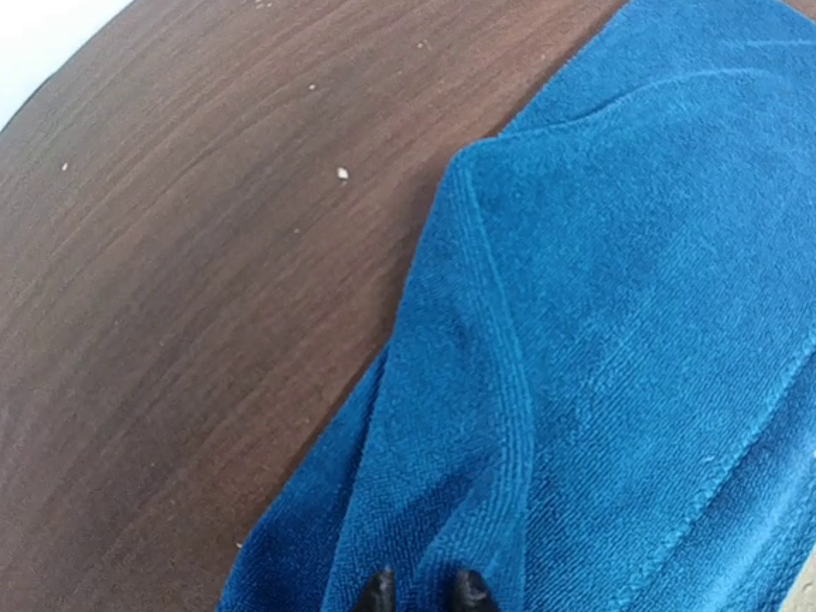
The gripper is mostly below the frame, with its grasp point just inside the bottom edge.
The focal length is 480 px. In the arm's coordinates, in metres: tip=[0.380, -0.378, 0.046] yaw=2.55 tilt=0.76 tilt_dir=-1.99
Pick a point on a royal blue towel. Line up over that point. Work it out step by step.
Royal blue towel: at (600, 419)
Going straight down, the gripper lands at: (426, 589)
Offset right in the picture ≈ 0.042 m
Offset up in the picture ≈ 0.039 m
Picture right, in the arm's axes = (cos(yaw), sin(yaw)) = (cos(2.55), sin(2.55)) = (-0.830, 0.558)
Picture up, in the arm's axes = (-sin(yaw), cos(yaw)) = (-0.558, -0.830)
Move = offset right × picture right + offset up × picture up = 0.042 × (-0.830, 0.558) + 0.039 × (-0.558, -0.830) = (-0.057, -0.009) m
Target = tip + move = (0.380, -0.378) + (-0.057, -0.009) = (0.323, -0.387) m
Length of the move = √((-0.057)² + (-0.009)²) = 0.058 m
Lined up already (within 0.02 m)? 0.058 ≥ 0.02, so no
